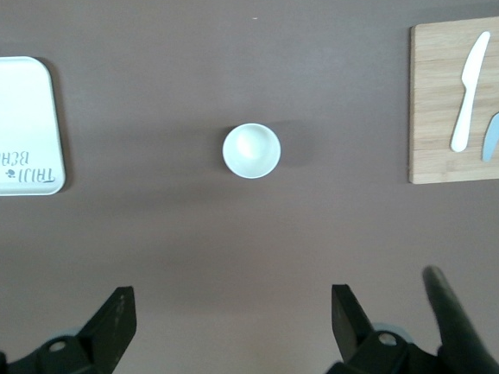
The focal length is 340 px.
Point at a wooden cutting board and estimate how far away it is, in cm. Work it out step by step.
Pixel: (439, 45)
Opposite edges: (469, 20), (469, 180)
Apparent size = 180 − 20 = 160 px
Real size ≈ 23.8 cm
Distance = focal length × real size / apparent size = 340 × 23.8 / 160 = 50.6 cm
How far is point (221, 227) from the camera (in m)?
0.567
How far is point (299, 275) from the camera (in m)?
0.581
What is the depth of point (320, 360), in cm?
62.0
